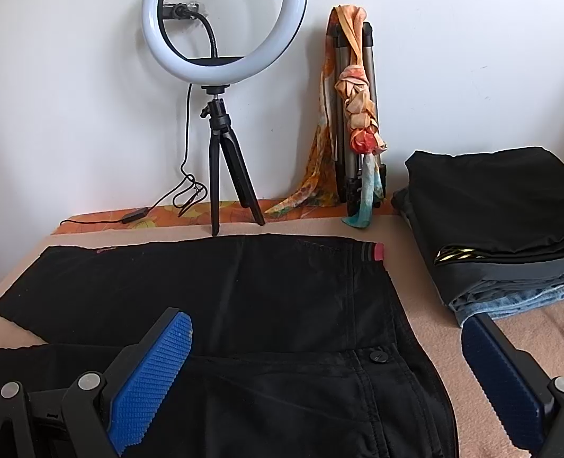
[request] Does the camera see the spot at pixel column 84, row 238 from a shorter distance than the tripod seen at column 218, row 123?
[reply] nope
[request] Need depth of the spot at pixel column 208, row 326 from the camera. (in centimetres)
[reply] 32.5 cm
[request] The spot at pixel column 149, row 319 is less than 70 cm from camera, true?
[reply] yep
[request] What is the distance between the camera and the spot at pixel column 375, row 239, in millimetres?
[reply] 462 mm
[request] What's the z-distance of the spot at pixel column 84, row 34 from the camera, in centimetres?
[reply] 46.3 cm
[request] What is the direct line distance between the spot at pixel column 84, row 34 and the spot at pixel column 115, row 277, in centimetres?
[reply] 46.4 cm
